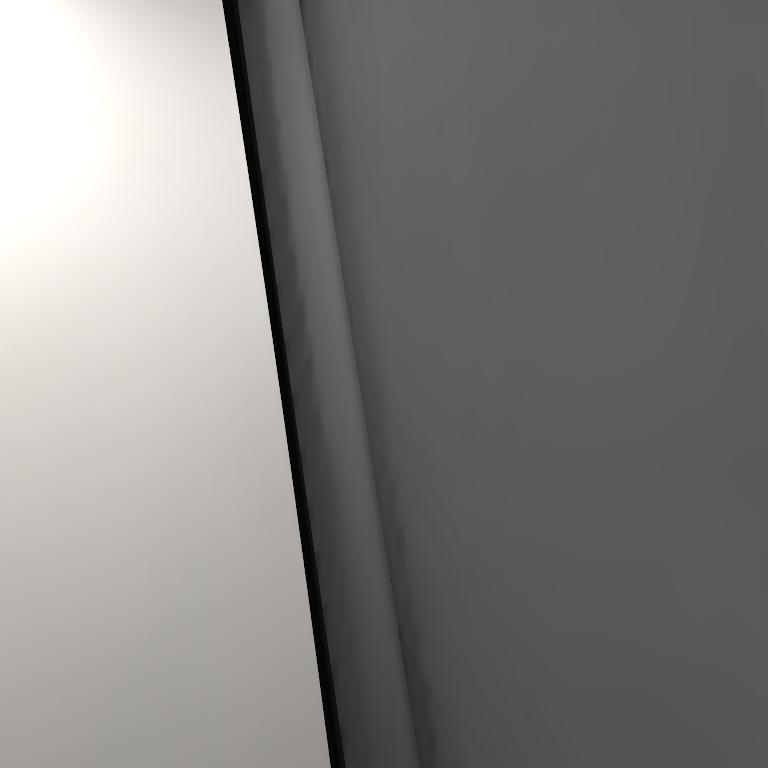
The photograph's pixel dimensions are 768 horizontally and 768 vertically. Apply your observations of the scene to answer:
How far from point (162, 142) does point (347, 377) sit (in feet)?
2.20

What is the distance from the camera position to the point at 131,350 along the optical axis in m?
0.92

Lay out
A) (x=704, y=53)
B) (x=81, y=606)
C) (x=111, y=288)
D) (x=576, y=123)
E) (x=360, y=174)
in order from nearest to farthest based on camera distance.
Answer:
(x=704, y=53) < (x=576, y=123) < (x=360, y=174) < (x=81, y=606) < (x=111, y=288)

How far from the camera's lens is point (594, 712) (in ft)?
0.92

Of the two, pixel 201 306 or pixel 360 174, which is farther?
pixel 201 306

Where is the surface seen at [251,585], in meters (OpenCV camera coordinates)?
(-0.272, 0.414, 0.909)

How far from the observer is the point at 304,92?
1075 millimetres

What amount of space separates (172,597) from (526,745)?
74.1 centimetres

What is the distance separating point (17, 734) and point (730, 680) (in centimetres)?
113.9

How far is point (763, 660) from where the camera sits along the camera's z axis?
0.547ft

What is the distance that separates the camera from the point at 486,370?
14.26 inches

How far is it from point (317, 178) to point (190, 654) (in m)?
1.06

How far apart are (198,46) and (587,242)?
1.21 meters

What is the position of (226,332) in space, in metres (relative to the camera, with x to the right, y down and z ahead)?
(-0.344, -0.112, 0.965)

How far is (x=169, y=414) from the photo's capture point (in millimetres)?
921

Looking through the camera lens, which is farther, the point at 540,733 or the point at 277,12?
the point at 277,12

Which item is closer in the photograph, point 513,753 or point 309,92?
point 513,753

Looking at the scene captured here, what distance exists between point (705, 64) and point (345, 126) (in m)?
0.72

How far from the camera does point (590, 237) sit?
0.23 metres

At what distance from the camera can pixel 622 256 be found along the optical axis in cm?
20.6

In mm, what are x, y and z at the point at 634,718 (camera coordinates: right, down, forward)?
(138, 184, 243)

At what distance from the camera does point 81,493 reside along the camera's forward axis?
871 millimetres

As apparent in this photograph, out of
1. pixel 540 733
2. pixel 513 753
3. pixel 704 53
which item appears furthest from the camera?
pixel 513 753
